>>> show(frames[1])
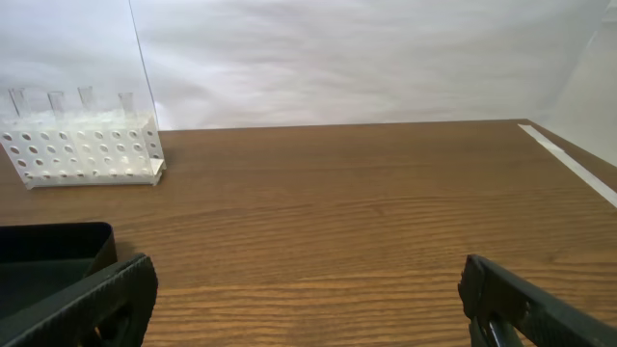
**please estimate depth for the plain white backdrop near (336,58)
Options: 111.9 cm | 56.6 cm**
56.6 cm

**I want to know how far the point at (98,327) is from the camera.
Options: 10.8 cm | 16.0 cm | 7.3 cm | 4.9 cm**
7.3 cm

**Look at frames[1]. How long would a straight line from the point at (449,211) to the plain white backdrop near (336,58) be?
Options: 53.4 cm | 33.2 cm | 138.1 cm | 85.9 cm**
33.2 cm

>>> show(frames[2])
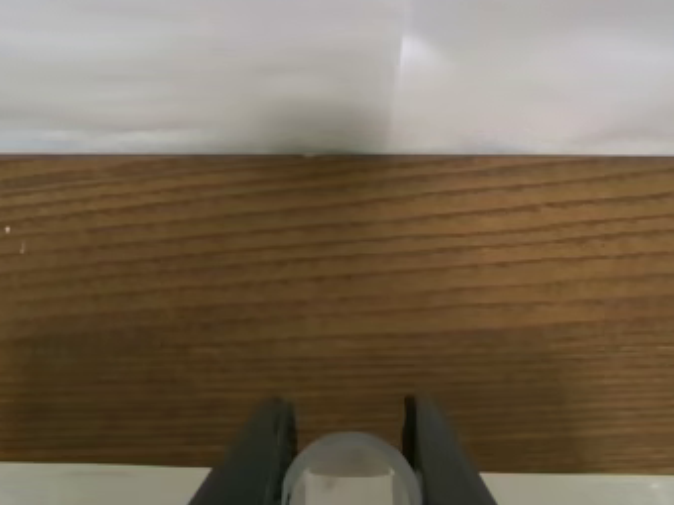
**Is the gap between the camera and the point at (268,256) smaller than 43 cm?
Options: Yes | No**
Yes

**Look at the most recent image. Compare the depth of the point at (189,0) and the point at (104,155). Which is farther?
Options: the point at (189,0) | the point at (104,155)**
the point at (104,155)

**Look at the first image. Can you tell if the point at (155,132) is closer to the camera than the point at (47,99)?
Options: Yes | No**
Yes

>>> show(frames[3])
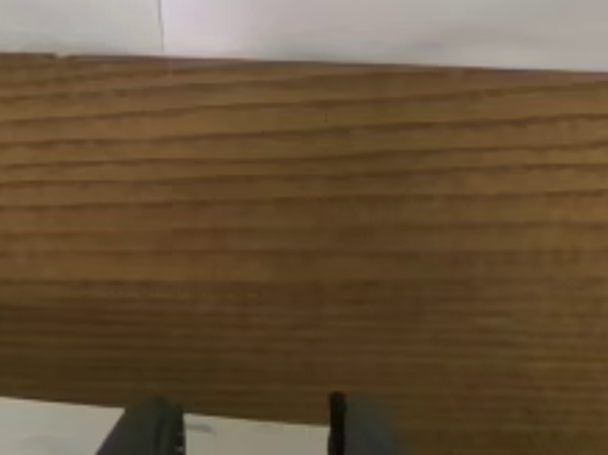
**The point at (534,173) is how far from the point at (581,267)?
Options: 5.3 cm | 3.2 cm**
3.2 cm

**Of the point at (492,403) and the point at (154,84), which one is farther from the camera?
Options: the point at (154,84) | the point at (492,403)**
the point at (154,84)

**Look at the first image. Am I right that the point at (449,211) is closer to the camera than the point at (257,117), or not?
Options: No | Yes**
Yes

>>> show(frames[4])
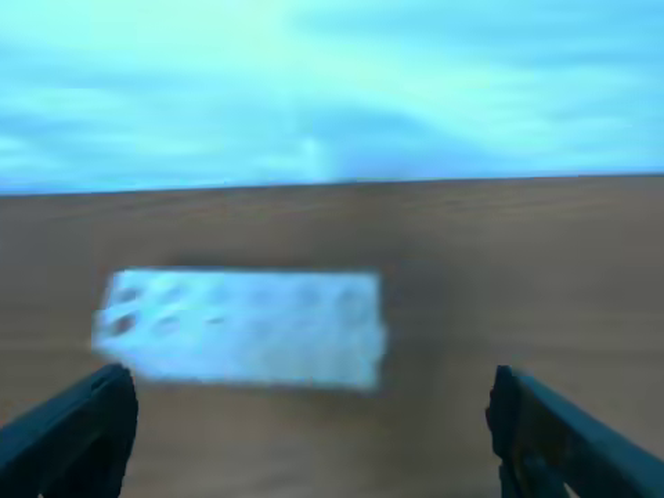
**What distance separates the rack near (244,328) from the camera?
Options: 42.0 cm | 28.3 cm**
28.3 cm

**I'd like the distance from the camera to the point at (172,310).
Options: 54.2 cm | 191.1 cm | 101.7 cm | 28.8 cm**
28.8 cm

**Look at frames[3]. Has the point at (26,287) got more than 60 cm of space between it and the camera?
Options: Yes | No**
No

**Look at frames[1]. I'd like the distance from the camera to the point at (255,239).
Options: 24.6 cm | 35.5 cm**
35.5 cm

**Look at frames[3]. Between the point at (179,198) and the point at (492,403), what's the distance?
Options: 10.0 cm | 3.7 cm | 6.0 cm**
10.0 cm

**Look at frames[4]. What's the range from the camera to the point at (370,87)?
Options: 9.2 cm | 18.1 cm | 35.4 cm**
35.4 cm

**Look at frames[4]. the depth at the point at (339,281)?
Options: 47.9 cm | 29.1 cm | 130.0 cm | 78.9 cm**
29.1 cm

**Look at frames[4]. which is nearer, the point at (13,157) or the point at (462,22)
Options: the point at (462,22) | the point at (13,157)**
the point at (462,22)

